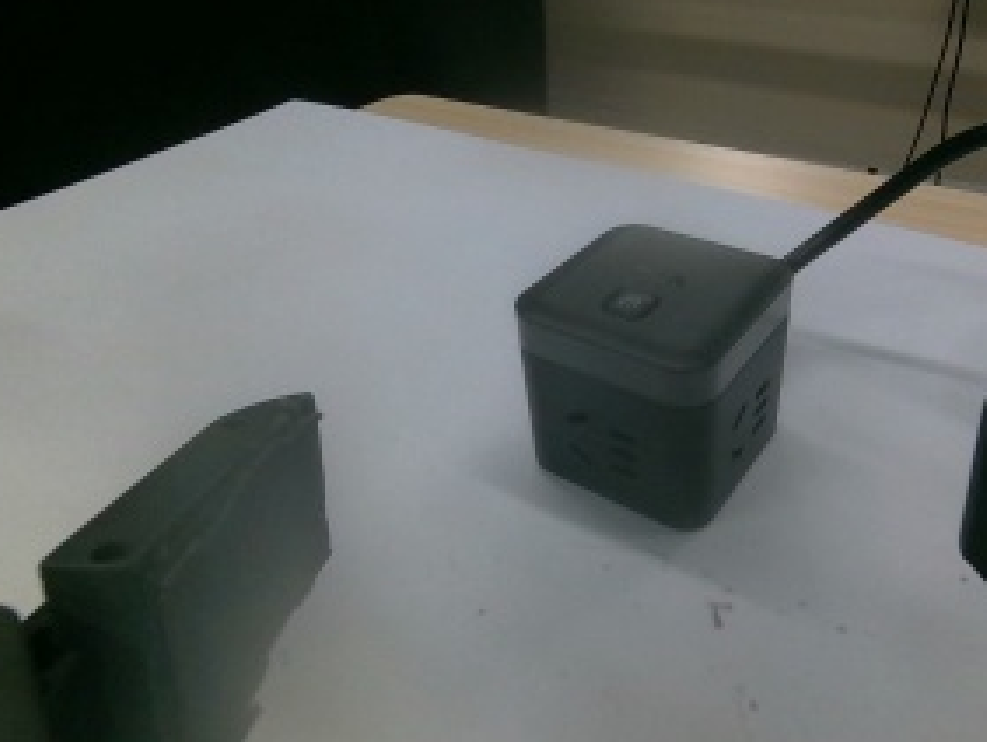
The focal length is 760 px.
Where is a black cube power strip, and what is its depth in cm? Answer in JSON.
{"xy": [656, 316], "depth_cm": 19.0}
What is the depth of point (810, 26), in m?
1.308
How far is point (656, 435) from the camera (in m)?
0.192
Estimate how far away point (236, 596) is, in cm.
6.4
